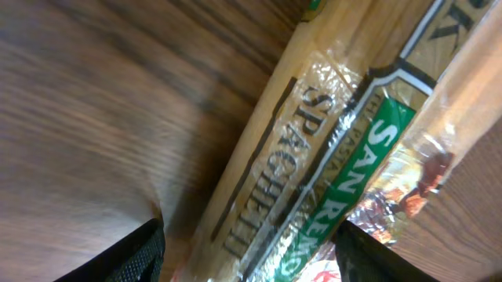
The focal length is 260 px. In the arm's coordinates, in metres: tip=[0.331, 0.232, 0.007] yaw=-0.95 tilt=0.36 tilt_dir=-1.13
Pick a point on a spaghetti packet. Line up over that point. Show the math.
Spaghetti packet: at (314, 149)
Where the gripper would land: (248, 233)
Error right in the picture ≈ 0.016 m
Error up in the picture ≈ 0.039 m
Picture right, in the arm's axes = (cos(yaw), sin(yaw)) = (cos(-0.95), sin(-0.95)) = (0.582, -0.813)
Picture up, in the arm's axes = (-sin(yaw), cos(yaw)) = (0.813, 0.582)
Move = error right × picture right + error up × picture up = 0.016 × (0.582, -0.813) + 0.039 × (0.813, 0.582) = (0.041, 0.010) m
New position = tip + move = (0.331, 0.232) + (0.041, 0.010) = (0.372, 0.242) m
Distance to move = √(0.041² + 0.010²) = 0.042 m
Already lined up (within 0.02 m)? 0.042 ≥ 0.02, so no
